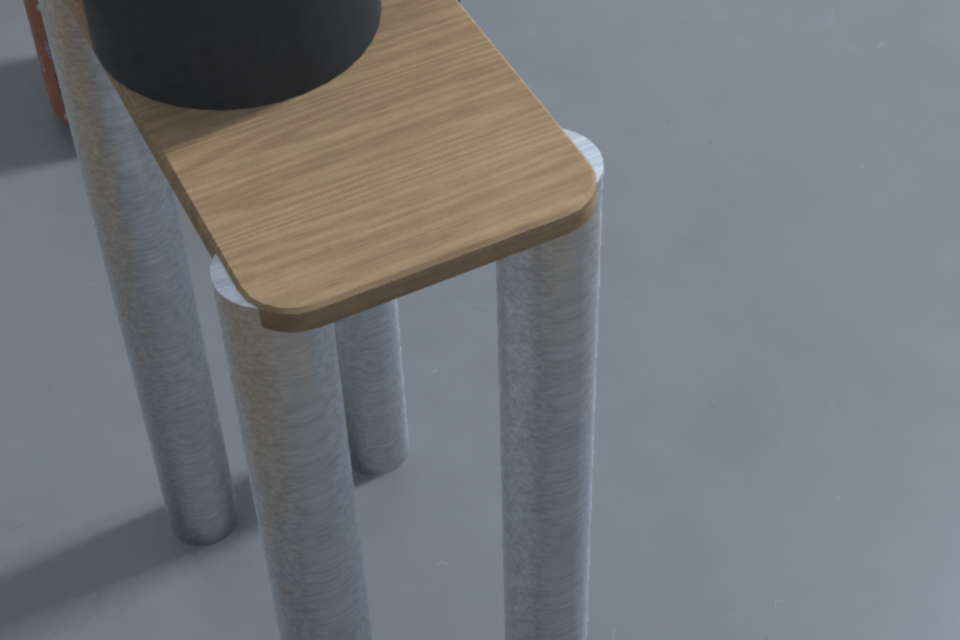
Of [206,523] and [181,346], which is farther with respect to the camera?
[206,523]

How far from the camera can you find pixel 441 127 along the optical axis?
0.441m

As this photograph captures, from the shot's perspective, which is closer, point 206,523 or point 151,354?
point 151,354

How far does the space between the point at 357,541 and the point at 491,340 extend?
27.4 centimetres

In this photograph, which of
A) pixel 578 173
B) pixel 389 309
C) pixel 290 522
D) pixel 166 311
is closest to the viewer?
pixel 578 173

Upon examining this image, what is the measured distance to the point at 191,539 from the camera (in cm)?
68.3

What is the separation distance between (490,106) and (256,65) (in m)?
0.058

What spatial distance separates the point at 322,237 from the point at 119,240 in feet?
0.552

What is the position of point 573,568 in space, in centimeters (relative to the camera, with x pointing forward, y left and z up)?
(53.8, -2.8, -7.4)

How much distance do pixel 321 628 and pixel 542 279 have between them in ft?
0.407

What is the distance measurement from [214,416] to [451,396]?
12.1 cm

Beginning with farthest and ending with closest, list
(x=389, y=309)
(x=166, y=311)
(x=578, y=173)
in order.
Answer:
(x=389, y=309)
(x=166, y=311)
(x=578, y=173)

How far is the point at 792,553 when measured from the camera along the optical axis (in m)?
0.677

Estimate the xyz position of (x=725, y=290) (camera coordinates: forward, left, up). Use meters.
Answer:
(0.769, -0.104, 0.013)

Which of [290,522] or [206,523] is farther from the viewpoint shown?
[206,523]

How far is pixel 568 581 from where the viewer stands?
1.776ft

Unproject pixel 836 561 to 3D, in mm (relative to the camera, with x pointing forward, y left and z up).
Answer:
(674, -133, -90)

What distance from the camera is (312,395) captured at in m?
0.429

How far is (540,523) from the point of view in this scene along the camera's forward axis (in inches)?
20.37

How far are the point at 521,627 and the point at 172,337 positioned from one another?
0.495 feet

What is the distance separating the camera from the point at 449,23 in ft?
1.538

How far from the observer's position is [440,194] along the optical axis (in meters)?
0.425

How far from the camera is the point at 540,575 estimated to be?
53.6 cm
